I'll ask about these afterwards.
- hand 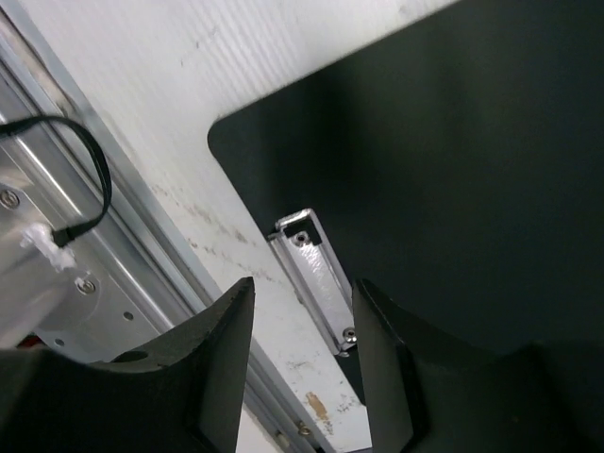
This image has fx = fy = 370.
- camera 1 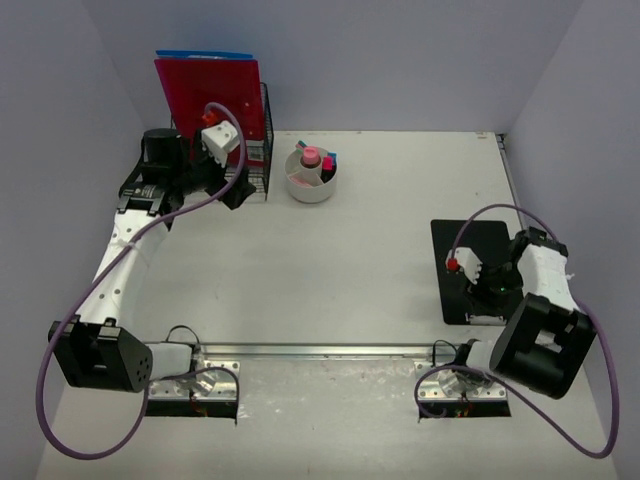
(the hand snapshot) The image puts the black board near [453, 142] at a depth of 6.7 inches.
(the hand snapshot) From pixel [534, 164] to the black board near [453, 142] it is 1.6 inches.
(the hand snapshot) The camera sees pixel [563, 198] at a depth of 7.0 inches.
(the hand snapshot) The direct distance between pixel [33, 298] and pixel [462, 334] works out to 9.2 inches.
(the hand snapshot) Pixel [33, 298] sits 7.1 inches from the camera.
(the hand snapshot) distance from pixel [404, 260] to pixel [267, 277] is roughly 3.1 inches
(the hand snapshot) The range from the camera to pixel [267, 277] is 8.6 inches.
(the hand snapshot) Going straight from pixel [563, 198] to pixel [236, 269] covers 6.8 inches.
